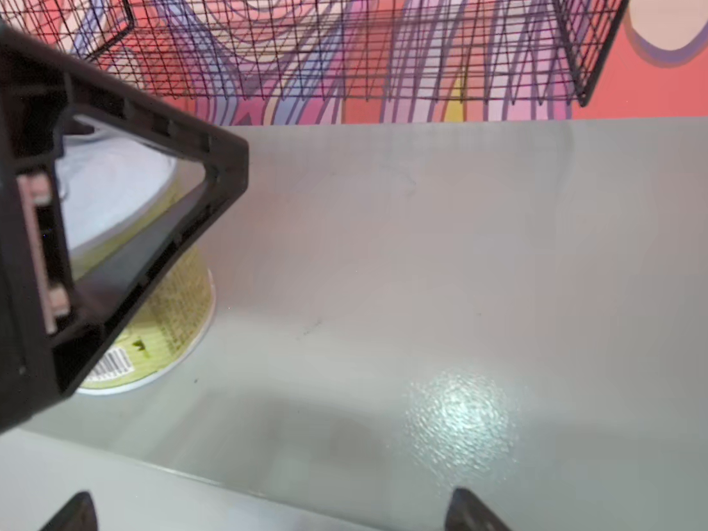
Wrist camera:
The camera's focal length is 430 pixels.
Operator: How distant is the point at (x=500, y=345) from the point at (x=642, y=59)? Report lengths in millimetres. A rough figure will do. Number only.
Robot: 359
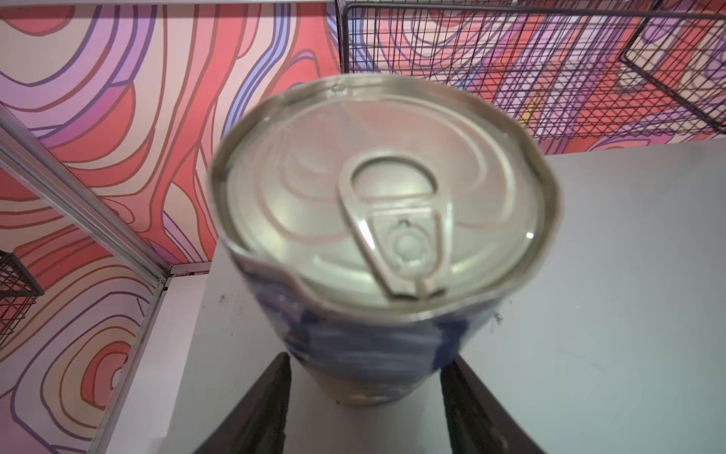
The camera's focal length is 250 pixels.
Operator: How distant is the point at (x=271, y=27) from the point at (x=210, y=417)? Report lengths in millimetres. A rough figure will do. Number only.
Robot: 355
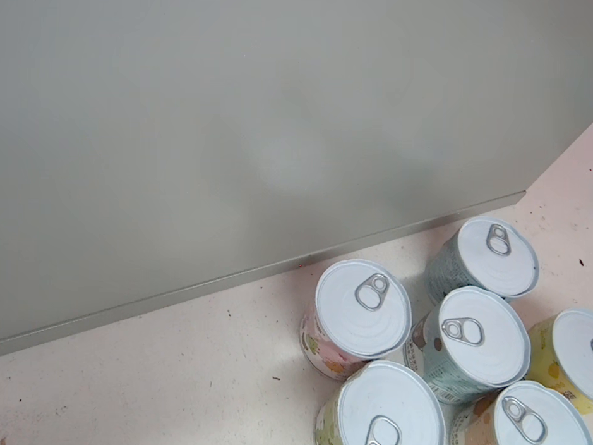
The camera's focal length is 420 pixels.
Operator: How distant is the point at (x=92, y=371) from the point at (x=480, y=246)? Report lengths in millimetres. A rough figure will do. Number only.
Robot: 328
